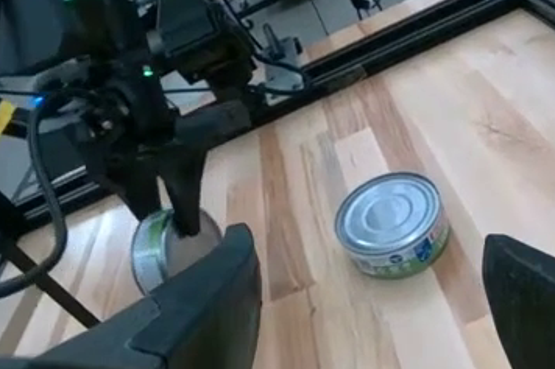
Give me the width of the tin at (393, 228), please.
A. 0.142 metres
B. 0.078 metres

B

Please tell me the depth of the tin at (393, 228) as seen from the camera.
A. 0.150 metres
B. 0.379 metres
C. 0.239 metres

B

